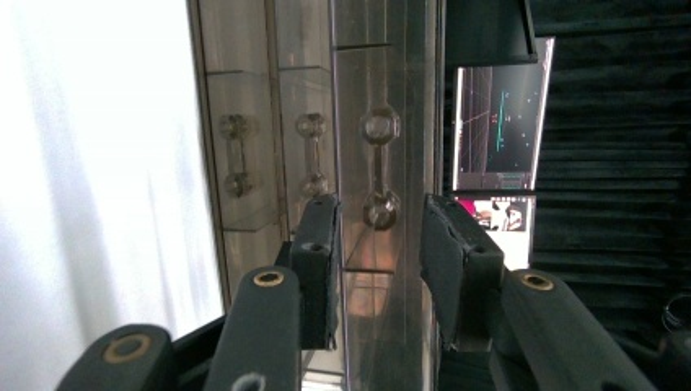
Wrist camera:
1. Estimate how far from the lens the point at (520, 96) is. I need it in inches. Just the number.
56.1
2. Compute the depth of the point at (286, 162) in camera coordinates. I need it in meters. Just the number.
0.154
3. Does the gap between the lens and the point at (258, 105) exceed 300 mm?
No
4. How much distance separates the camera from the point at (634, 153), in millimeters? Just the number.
1654
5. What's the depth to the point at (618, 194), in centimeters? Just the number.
170.7
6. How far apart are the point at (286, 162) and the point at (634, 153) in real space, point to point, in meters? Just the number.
2.052
